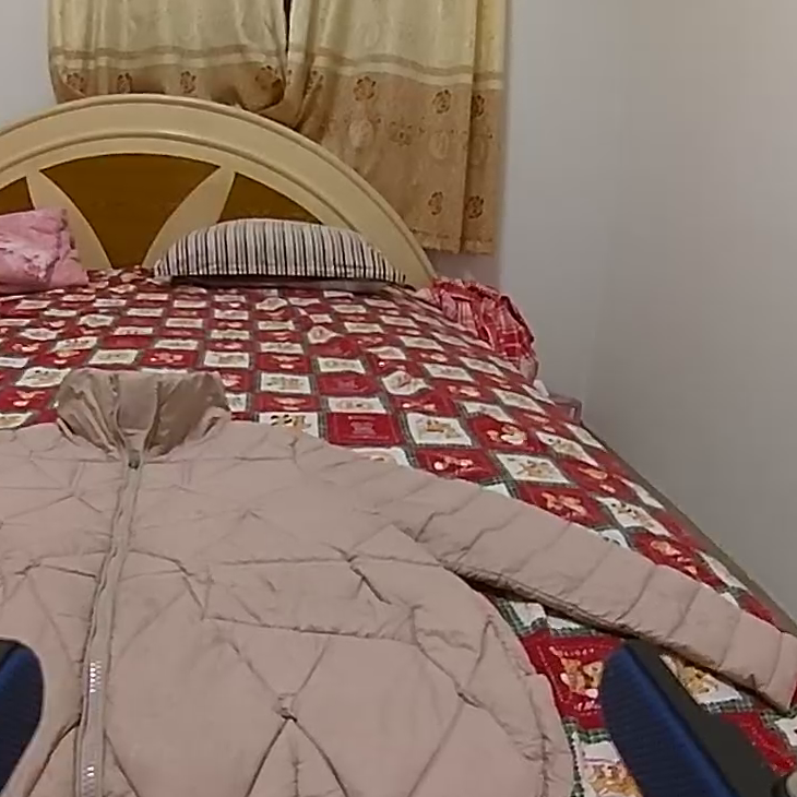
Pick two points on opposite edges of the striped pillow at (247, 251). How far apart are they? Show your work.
Real span: about 55.2 cm
Edges: (165, 251), (379, 251)
Span in pixels = 379 - 165 = 214 px
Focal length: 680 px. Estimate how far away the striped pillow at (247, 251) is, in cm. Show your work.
Distance = focal length * real span / span in pixels = 680 * 55.2 / 214 = 175.4 cm
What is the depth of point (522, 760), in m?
0.285
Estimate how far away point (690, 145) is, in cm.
153.5
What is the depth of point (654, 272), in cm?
180.4
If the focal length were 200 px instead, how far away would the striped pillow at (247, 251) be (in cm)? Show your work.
Distance = focal length * real span / span in pixels = 200 * 55.2 / 214 = 51.6 cm
